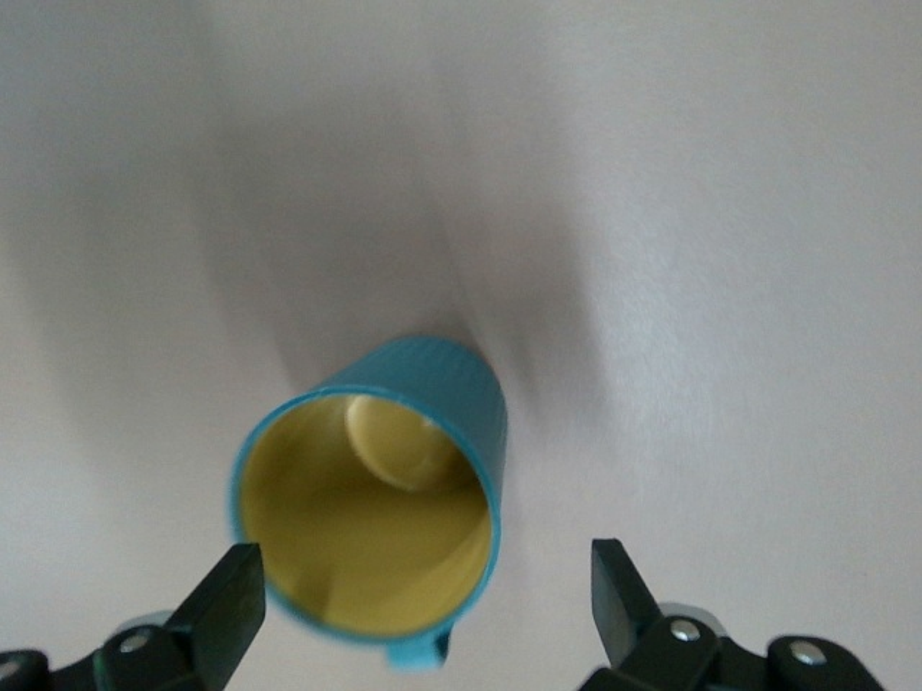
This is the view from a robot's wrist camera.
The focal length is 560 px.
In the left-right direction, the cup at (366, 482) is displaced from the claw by 3 centimetres left.
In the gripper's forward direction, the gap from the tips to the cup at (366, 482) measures 8 centimetres.
